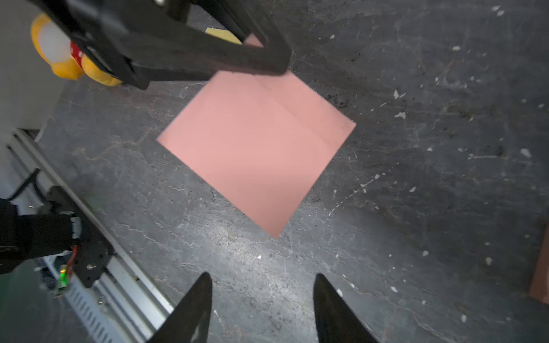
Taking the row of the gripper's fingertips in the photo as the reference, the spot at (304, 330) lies below it.
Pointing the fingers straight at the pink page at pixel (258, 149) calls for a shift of 0.4 cm left and 5.2 cm up.
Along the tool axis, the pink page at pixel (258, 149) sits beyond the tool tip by 3.5 cm.
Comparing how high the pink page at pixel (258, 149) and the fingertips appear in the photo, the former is higher.
